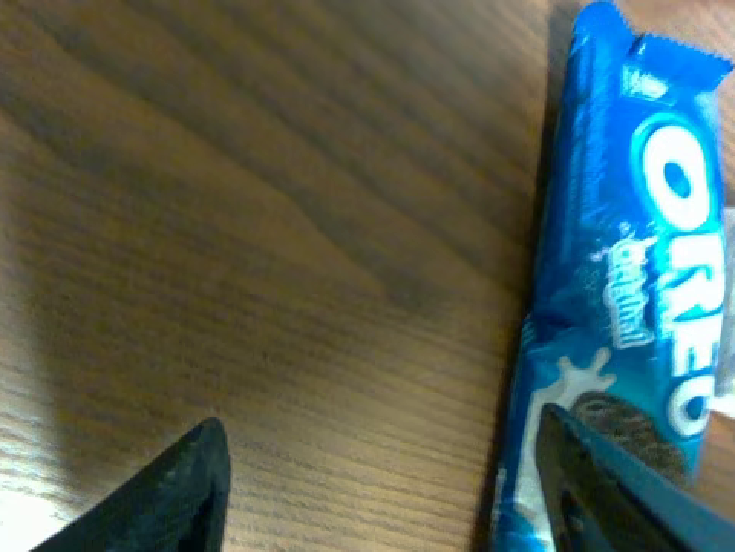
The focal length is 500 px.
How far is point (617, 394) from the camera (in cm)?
13.9
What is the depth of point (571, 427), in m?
0.08
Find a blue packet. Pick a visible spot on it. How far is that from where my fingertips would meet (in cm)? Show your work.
Where the fingertips would meet: at (369, 456), depth ≈ 9.5 cm
Blue packet: at (617, 353), depth ≈ 13.9 cm
Ahead = object depth − fingertip depth = 13.9 − 9.5 = 4.4 cm
Right of the fingertips ≈ 6.9 cm
Down from the fingertips ≈ -1.3 cm
Total distance = √(ahead² + right² + down²) = √(4.4² + 6.9² + (-1.3)²) = 8.3 cm
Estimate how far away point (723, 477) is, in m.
0.20
